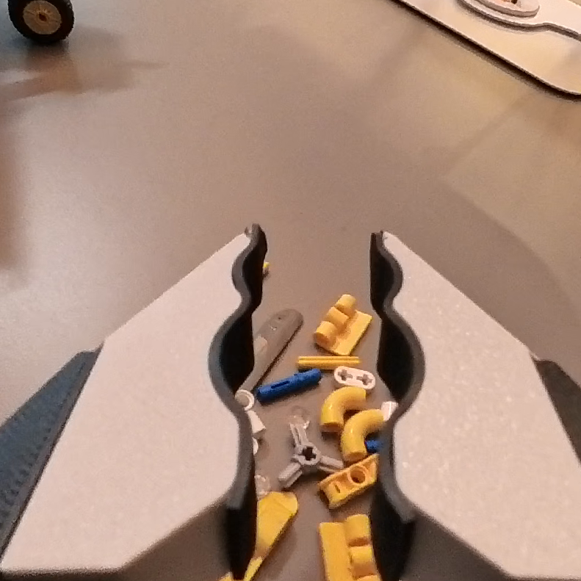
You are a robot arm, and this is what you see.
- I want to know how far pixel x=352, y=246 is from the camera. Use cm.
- approx. 26.0 centimetres
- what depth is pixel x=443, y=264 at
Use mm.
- approx. 263 millimetres
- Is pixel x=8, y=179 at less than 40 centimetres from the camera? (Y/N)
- Y
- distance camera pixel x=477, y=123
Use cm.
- approx. 34.9 centimetres
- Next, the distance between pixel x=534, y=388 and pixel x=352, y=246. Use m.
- approx. 0.178 metres
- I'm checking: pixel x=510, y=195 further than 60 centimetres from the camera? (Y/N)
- N
